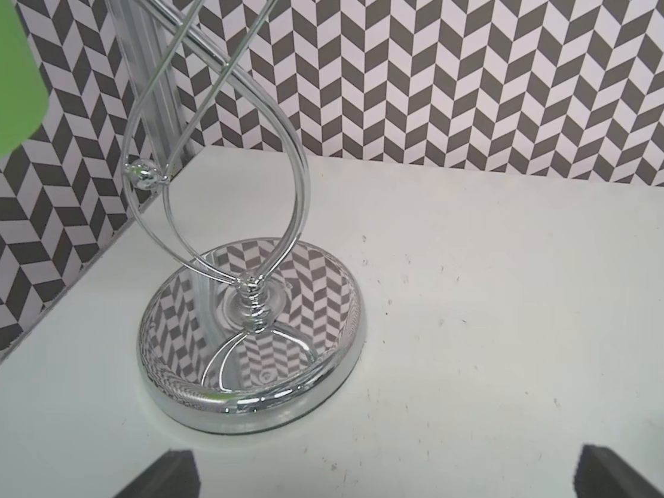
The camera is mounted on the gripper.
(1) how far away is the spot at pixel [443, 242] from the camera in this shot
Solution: about 38.5 cm
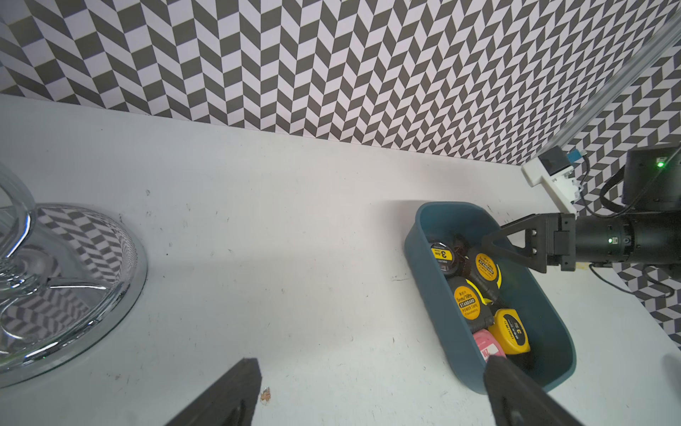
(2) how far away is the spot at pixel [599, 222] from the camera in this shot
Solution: about 27.4 cm
